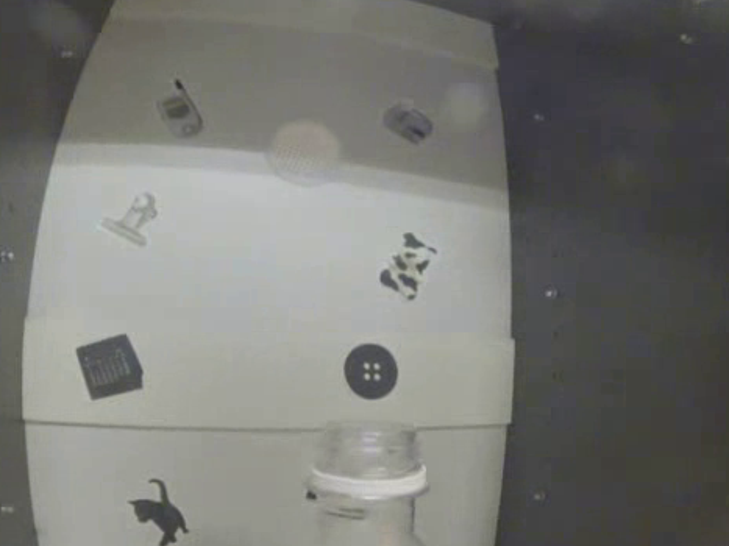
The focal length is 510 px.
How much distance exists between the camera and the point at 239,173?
35.2 cm

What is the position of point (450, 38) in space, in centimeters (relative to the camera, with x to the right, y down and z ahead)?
(8.7, -27.6, 45.4)

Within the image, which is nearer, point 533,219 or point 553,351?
point 553,351

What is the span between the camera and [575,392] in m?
0.31

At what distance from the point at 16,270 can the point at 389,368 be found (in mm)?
265

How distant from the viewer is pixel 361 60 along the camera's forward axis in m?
0.41

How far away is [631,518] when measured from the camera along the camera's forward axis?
0.758 feet

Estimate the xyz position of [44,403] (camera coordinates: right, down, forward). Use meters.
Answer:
(-0.211, 0.088, 0.268)

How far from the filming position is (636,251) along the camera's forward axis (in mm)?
275

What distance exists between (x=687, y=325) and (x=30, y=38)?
0.41m

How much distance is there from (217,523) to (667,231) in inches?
14.03

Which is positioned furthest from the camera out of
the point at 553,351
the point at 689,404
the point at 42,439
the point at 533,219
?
the point at 533,219

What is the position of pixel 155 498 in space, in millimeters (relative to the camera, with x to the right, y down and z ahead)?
(-140, 165, 277)

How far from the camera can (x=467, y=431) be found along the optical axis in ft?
1.18

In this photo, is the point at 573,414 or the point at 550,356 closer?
the point at 573,414

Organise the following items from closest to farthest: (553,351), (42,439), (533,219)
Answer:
(42,439) < (553,351) < (533,219)

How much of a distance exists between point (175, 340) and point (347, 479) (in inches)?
9.15

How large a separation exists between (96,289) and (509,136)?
0.37 metres

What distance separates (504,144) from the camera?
43.4 cm

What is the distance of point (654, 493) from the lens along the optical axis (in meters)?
0.22

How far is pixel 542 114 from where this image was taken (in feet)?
1.25

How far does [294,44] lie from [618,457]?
1.437 ft

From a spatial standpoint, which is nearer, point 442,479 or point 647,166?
point 647,166
